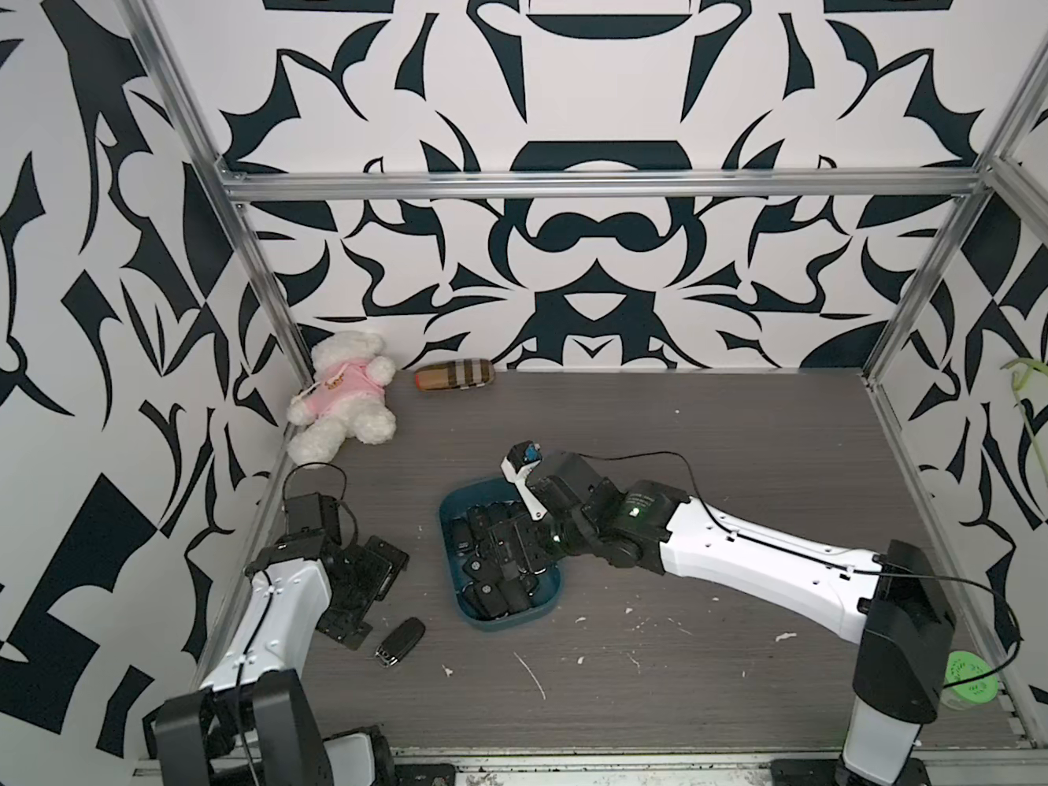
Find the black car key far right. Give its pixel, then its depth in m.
(501, 551), 0.695 m
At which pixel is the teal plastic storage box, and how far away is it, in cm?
(460, 496), 96.7 cm
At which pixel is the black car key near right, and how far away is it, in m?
(486, 576), 0.926 m
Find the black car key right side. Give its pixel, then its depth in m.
(536, 558), 0.697 m
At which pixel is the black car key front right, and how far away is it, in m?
(517, 592), 0.901 m
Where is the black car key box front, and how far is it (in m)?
(480, 599), 0.891 m
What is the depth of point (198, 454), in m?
0.918
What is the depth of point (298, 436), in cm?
101.2
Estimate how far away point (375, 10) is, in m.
0.771
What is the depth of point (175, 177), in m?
0.875
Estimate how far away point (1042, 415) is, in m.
0.843
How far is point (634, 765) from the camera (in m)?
0.788
